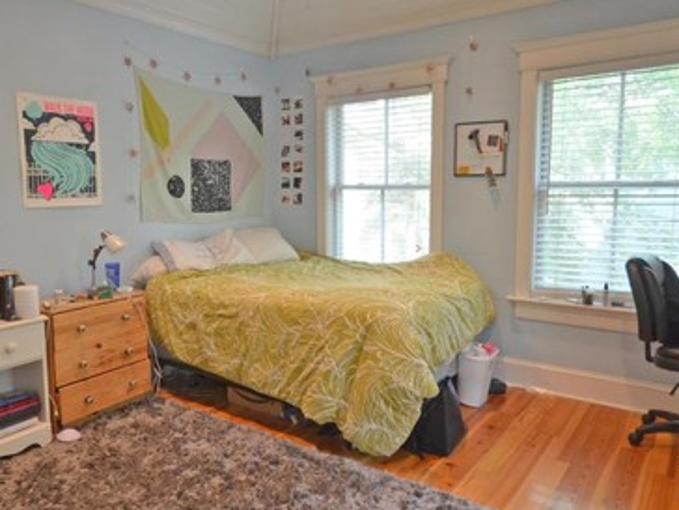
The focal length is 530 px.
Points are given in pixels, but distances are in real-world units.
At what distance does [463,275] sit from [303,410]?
153 centimetres

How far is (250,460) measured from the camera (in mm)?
2509

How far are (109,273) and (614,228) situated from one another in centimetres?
311

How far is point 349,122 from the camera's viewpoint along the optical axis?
422cm

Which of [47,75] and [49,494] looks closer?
[49,494]

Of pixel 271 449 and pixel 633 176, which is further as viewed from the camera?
pixel 633 176

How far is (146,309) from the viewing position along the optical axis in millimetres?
3328

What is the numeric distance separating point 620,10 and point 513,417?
2405mm

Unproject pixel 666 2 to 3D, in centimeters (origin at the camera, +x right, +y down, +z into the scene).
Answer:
(177, -138, 306)

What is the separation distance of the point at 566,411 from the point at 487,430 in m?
0.58

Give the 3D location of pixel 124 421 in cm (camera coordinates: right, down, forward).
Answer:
(-120, 92, 288)

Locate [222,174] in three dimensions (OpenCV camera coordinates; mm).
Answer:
(-938, -636, 4142)

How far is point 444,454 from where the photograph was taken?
269 cm

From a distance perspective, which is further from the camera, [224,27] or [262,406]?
[224,27]

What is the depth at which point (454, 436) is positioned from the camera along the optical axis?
9.07ft

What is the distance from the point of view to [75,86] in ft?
10.2

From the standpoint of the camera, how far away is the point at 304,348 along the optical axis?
270cm

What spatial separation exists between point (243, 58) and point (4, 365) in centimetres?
292

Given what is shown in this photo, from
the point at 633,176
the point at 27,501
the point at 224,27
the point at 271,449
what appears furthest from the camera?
the point at 224,27

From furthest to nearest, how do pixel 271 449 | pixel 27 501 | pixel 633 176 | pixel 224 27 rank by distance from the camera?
pixel 224 27
pixel 633 176
pixel 271 449
pixel 27 501

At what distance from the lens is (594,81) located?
3.30 metres

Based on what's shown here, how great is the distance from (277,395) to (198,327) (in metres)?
0.68

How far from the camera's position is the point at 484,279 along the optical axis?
12.2 ft
